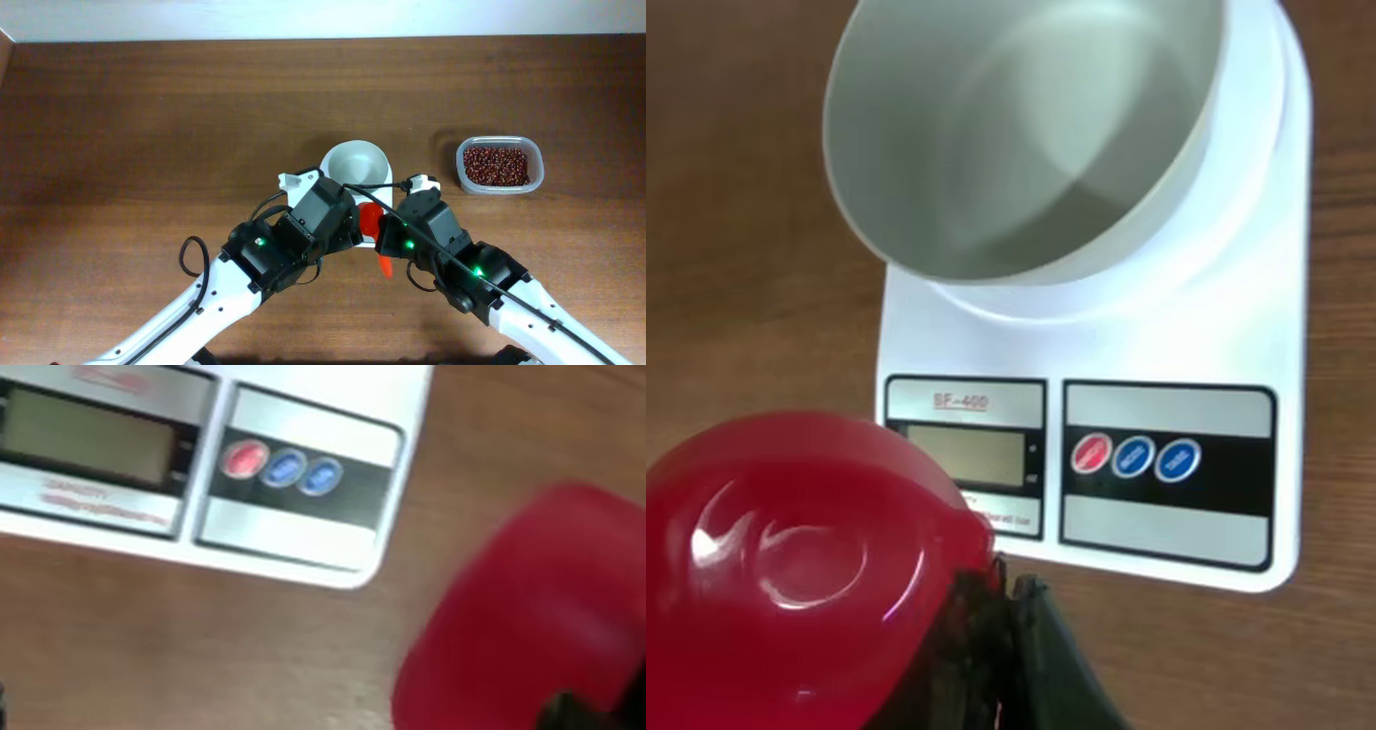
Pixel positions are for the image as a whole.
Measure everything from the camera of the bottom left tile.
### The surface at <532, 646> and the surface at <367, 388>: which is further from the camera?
Looks like the surface at <367, 388>.

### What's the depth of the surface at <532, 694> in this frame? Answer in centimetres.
Roughly 13.0 cm from the viewpoint.

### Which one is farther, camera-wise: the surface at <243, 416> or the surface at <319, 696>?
The surface at <319, 696> is the more distant one.

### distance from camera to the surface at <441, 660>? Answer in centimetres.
The depth is 13.8 cm.

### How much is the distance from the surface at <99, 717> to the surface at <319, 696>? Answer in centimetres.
Close to 8.4 cm.

